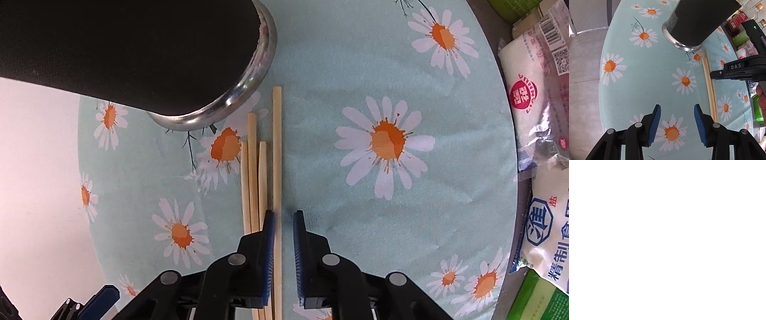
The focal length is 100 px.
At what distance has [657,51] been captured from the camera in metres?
0.195

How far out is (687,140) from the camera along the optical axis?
15.5cm

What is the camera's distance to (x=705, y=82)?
0.211m

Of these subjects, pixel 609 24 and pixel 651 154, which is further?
pixel 609 24

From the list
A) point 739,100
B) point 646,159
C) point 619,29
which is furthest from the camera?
point 739,100

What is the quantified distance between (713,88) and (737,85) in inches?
5.11

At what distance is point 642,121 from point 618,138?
30 mm

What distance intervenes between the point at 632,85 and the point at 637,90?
0.039 ft

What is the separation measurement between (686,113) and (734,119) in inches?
6.32

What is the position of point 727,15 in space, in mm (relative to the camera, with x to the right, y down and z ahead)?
(108, -122, 125)

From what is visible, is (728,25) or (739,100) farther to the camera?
(728,25)

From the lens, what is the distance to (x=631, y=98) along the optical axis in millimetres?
150

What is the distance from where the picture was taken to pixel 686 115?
0.171m

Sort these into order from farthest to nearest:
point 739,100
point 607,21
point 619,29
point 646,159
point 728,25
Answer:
point 607,21 > point 728,25 > point 739,100 > point 619,29 > point 646,159

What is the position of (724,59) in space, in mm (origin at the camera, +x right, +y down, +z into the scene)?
(180, -66, 270)

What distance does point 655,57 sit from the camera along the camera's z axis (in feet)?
0.621

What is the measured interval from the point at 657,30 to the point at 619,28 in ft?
0.301

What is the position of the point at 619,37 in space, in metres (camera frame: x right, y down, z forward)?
(-0.104, -0.090, 0.176)

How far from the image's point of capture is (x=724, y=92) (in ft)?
0.737

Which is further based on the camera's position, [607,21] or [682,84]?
[607,21]

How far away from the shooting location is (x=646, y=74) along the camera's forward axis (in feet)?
0.566

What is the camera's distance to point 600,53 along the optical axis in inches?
39.27

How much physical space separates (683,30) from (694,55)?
7.1cm
